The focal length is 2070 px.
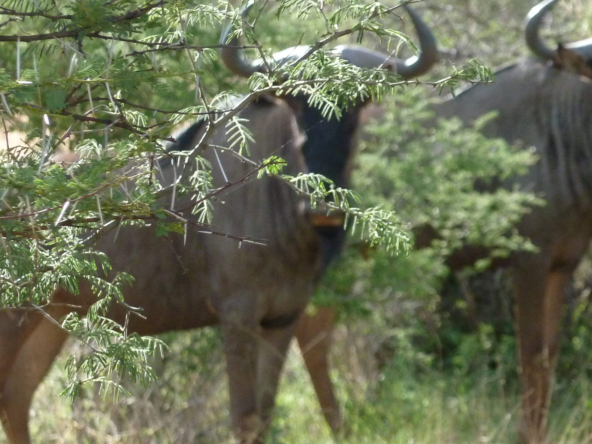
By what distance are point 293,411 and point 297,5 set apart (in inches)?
326

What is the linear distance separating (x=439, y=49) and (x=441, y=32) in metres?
3.05

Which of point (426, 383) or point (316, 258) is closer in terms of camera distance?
point (316, 258)

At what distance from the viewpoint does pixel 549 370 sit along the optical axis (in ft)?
36.5

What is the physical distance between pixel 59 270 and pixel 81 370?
0.17 m

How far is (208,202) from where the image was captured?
18.0ft

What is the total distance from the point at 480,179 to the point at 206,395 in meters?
2.04

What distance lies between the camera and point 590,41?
36.6 ft

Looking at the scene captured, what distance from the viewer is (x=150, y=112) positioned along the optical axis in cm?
426

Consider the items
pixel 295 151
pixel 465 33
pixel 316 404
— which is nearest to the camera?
pixel 295 151

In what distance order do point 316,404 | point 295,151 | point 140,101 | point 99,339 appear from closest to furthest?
point 99,339 < point 140,101 < point 295,151 < point 316,404

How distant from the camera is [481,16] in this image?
16534 mm

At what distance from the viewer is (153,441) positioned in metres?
9.94

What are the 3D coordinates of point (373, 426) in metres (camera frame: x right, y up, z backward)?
(0.42, -1.12, -11.28)

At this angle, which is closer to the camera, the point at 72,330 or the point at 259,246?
the point at 72,330

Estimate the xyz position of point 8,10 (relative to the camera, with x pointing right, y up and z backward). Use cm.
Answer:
(-49, 36, -353)

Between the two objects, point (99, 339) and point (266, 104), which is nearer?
point (99, 339)

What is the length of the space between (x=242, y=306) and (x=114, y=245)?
2.43 ft

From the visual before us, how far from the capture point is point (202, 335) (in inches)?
418

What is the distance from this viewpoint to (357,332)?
12510 mm

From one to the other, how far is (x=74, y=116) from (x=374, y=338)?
9351 millimetres

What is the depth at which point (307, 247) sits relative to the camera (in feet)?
28.5

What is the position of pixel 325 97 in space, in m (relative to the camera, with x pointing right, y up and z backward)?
(0.05, 0.22, -3.61)
